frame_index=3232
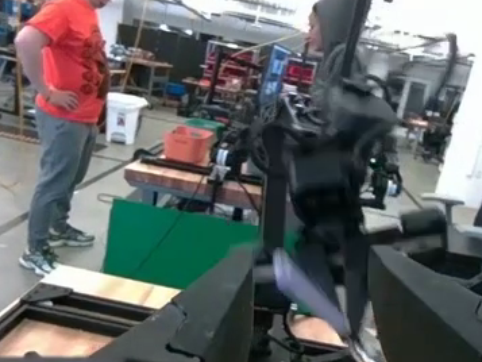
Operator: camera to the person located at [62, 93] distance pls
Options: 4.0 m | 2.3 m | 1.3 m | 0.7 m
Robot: 2.3 m
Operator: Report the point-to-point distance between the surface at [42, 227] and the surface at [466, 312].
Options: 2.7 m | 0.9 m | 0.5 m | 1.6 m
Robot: 2.7 m
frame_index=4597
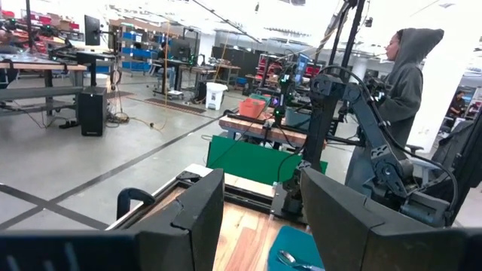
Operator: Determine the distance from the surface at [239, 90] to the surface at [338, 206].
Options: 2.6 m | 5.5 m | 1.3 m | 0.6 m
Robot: 5.5 m
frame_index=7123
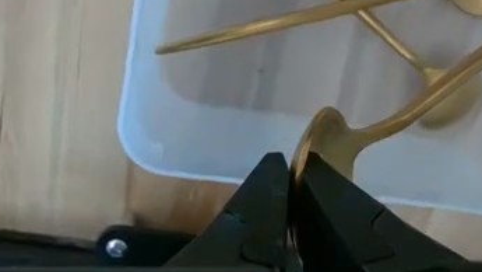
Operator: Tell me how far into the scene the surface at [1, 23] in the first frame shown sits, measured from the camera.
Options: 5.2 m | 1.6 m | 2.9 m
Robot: 5.2 m
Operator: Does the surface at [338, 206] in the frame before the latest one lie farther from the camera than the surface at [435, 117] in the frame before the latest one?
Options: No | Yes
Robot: No
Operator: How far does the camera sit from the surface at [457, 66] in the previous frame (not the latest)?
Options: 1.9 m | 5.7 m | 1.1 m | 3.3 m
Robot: 3.3 m
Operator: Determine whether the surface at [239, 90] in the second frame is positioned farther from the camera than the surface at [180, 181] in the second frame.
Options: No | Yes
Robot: Yes
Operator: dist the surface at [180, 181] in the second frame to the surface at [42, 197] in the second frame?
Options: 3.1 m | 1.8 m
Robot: 1.8 m
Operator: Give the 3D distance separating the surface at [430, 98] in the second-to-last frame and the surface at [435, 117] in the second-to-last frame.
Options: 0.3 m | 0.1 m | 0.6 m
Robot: 0.3 m
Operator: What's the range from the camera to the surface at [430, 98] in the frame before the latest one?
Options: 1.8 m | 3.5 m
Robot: 3.5 m
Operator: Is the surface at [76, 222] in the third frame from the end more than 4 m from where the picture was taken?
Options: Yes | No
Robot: No
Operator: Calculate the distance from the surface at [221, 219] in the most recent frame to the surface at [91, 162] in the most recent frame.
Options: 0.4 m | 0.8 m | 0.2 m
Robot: 0.2 m
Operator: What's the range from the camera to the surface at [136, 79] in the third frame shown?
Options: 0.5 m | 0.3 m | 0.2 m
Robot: 0.2 m
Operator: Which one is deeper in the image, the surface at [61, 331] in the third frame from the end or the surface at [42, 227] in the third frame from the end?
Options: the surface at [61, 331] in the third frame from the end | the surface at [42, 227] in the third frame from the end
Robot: the surface at [42, 227] in the third frame from the end
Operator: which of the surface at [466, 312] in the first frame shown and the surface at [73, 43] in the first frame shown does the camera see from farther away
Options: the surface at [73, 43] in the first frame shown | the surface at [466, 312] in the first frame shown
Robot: the surface at [73, 43] in the first frame shown
